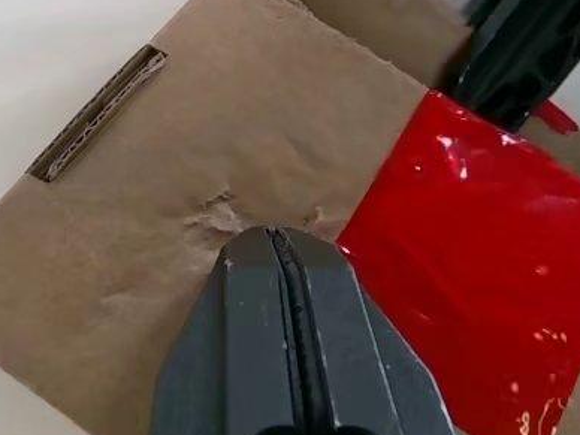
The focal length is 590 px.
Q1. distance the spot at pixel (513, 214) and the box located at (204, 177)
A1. 0.059 meters

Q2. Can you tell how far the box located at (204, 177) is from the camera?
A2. 0.107 meters

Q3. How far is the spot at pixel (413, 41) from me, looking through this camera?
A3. 0.162 meters

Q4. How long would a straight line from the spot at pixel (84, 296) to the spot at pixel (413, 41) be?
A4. 0.113 meters

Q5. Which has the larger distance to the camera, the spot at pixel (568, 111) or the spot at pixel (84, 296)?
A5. The spot at pixel (568, 111)

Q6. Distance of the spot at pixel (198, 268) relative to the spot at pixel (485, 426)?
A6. 0.054 meters

